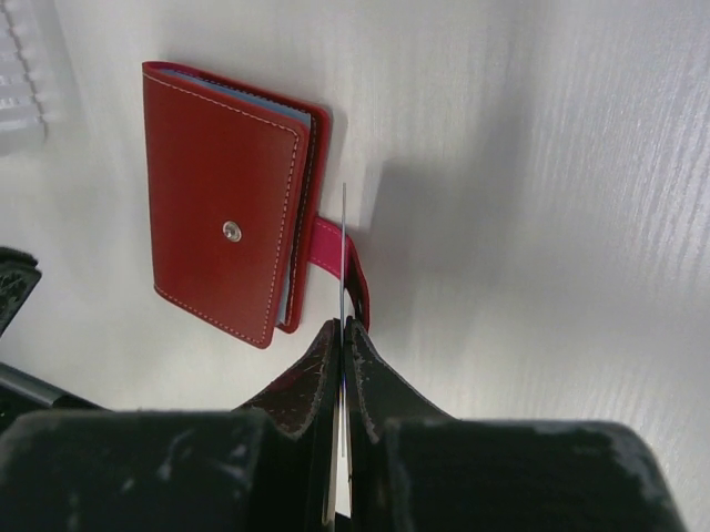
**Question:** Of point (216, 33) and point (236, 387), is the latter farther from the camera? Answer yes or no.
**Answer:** Yes.

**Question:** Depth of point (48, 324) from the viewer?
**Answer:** 319 millimeters.

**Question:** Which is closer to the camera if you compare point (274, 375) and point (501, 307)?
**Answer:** Point (501, 307).

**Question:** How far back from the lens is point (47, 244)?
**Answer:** 272 millimeters.

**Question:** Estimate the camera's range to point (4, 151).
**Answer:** 205 millimeters.

